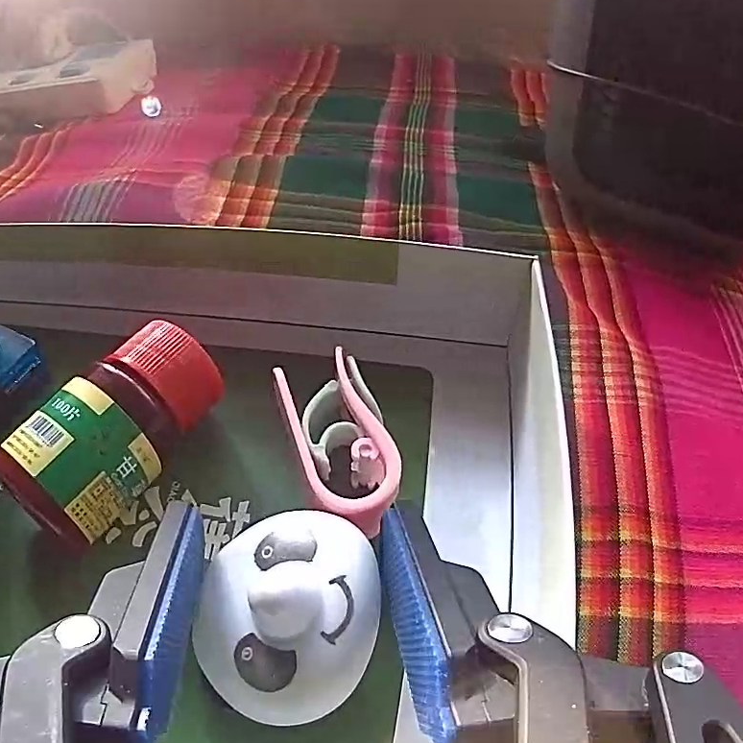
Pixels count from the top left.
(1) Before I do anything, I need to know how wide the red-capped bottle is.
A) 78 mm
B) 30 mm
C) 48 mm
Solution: B)
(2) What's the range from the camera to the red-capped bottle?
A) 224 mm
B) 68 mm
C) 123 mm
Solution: C)
